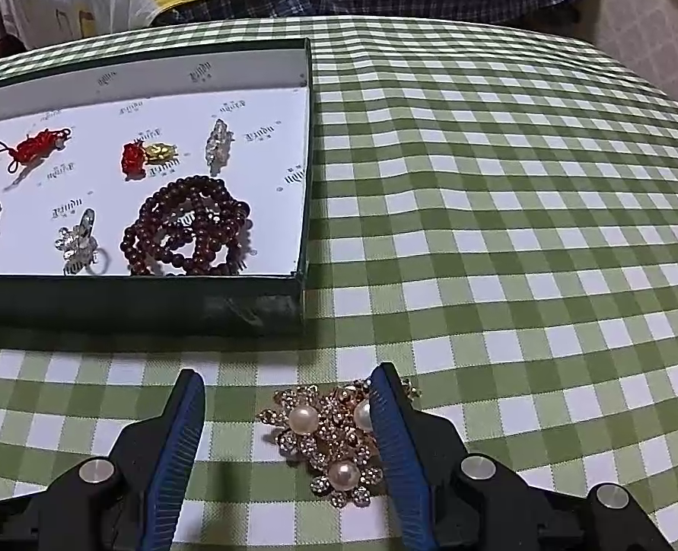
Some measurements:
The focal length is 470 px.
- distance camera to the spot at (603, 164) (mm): 260
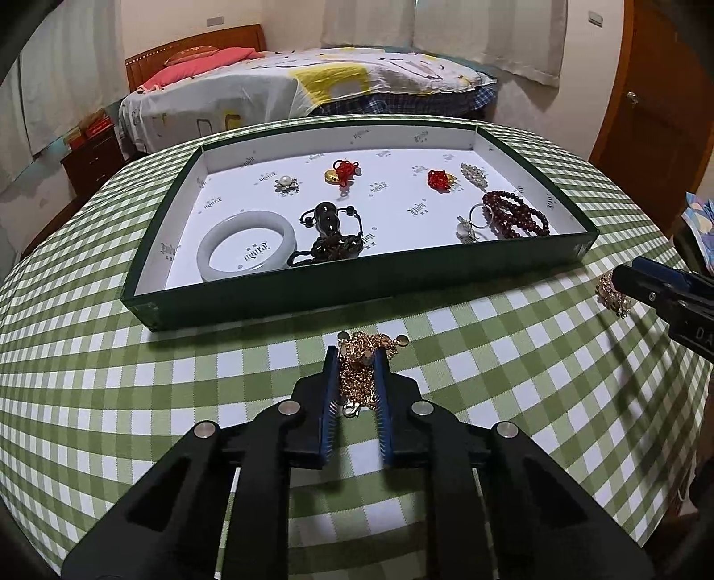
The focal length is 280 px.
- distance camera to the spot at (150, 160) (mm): 361
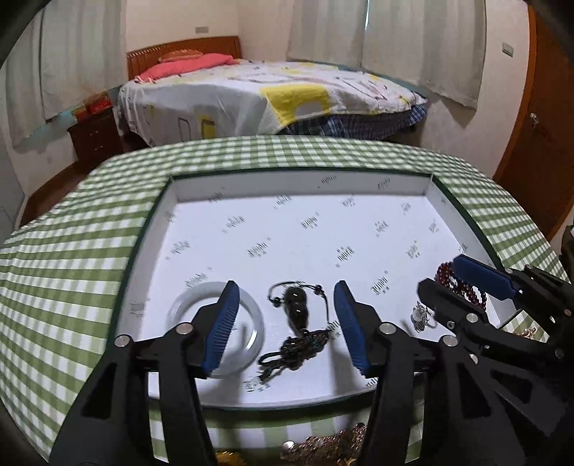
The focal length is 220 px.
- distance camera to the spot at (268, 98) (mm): 394
